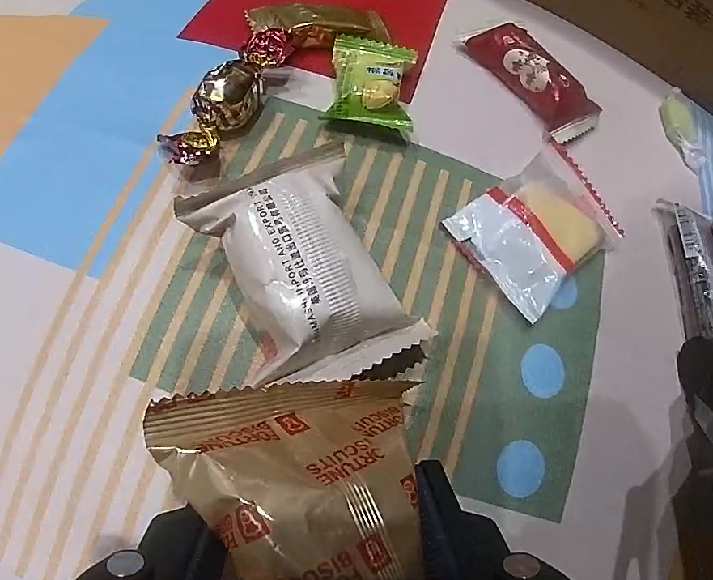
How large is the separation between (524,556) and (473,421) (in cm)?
6.2

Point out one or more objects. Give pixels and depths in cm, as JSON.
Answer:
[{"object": "white packet", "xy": [311, 274], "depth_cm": 11.5}, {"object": "foil candy", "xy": [231, 100], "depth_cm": 14.6}, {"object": "gold biscuit packet", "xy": [295, 444], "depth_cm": 9.8}]

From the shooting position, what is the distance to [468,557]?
78 millimetres

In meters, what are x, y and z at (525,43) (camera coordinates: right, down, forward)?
(0.071, -0.104, 0.182)

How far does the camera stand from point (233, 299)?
13.8 cm

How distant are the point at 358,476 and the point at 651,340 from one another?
0.420 ft

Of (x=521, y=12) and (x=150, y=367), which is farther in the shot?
(x=521, y=12)

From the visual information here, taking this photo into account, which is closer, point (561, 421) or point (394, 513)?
point (394, 513)

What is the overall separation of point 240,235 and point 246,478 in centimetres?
5.6

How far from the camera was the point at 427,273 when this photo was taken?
15.2 centimetres

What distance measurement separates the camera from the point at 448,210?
0.533ft

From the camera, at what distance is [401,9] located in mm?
202

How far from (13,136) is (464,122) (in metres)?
0.169

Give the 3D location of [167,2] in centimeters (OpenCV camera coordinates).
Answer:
(-7.9, -13.0, 18.3)

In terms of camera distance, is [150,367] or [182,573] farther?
[150,367]

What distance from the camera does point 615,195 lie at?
0.182m

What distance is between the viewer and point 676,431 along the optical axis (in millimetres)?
149

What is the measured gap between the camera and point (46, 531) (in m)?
0.103
